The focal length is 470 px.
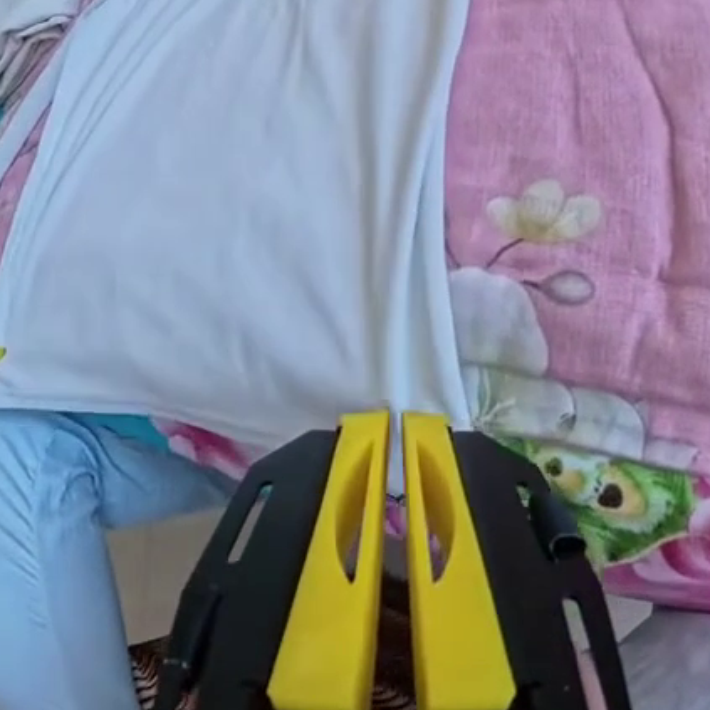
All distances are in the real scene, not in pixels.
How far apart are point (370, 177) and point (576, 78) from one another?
10.5cm

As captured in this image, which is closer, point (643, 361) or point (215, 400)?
point (643, 361)

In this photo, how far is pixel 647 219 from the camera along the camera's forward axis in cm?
15.7

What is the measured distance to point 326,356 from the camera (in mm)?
215

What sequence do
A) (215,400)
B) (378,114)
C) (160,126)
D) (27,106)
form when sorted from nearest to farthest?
(378,114)
(215,400)
(160,126)
(27,106)

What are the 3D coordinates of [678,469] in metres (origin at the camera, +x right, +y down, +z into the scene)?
(0.126, 0.041, 0.152)

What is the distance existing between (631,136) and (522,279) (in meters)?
0.078

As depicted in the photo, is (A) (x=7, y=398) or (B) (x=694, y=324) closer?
(B) (x=694, y=324)

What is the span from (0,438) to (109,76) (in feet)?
1.275

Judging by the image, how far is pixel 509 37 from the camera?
19.8cm

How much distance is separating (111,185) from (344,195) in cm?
23.0

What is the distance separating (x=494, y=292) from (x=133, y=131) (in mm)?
323

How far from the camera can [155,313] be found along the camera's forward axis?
0.929 ft

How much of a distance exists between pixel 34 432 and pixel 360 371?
0.437m

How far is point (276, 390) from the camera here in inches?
9.32

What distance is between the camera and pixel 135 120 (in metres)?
0.345

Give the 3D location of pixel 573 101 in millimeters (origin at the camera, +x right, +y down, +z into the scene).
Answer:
(92, -113, 178)

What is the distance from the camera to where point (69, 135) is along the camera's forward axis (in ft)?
1.341

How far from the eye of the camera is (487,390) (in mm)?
194

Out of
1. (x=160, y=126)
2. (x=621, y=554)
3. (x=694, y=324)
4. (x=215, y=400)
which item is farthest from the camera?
(x=160, y=126)

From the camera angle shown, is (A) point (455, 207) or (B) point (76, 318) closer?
(A) point (455, 207)

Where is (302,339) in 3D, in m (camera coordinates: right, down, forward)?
(-0.025, -0.007, 0.222)

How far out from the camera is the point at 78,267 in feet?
1.116
